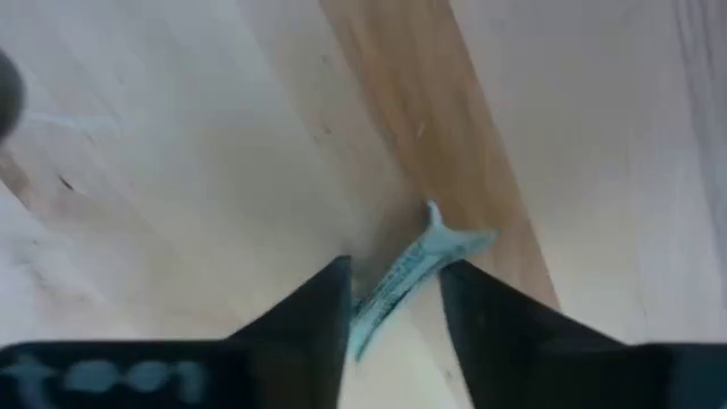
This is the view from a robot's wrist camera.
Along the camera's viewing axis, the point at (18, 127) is 10 cm out.
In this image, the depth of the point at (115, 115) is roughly 10 cm.
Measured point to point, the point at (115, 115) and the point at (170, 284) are 5 cm apart.
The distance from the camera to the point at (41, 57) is 9 cm.
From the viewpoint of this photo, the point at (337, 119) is 9 cm away.
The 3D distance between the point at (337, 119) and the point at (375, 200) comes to 2 cm.
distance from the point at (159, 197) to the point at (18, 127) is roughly 4 cm
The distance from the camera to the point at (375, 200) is 10 cm.
